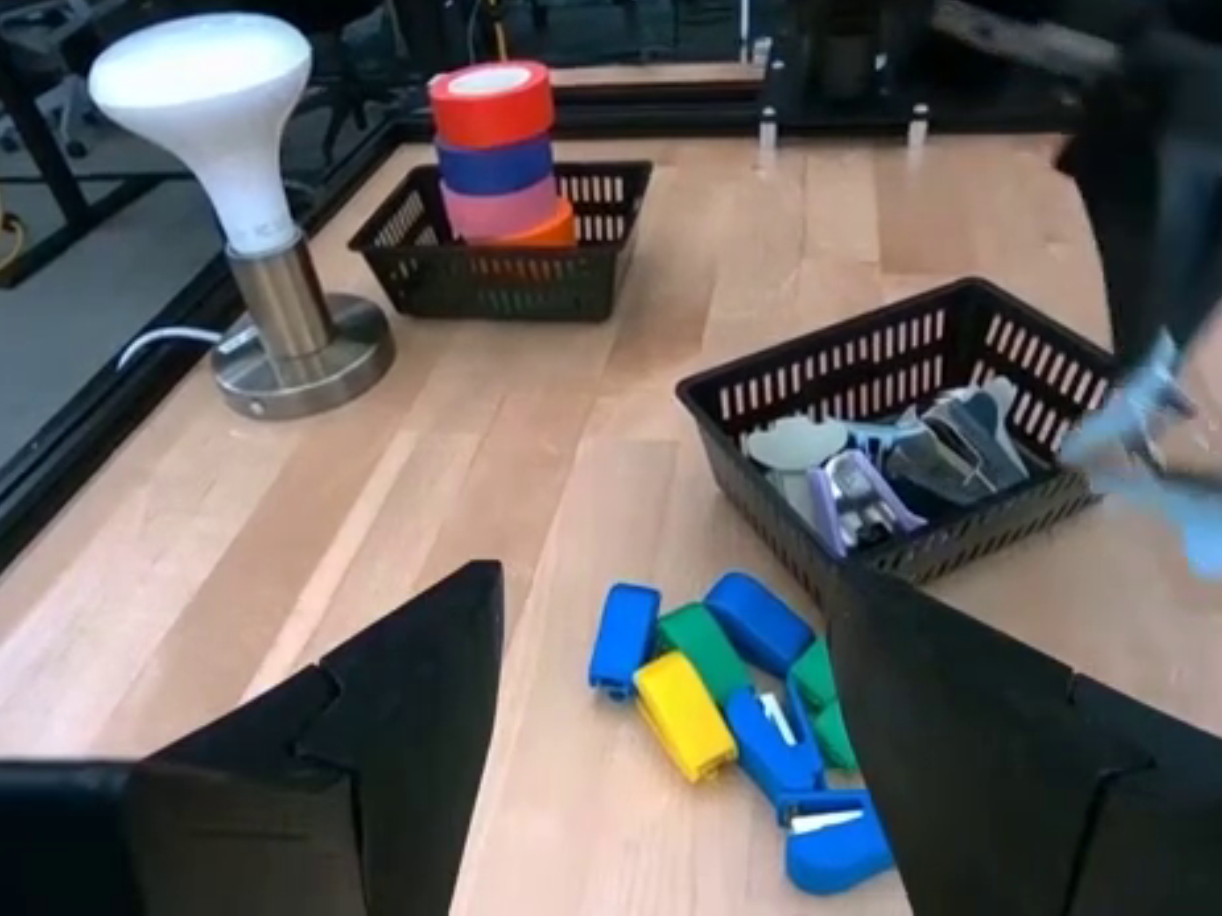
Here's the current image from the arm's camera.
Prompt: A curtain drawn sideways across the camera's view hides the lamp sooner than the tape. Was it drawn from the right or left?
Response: Left

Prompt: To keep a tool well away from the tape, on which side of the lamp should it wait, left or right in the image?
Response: Left

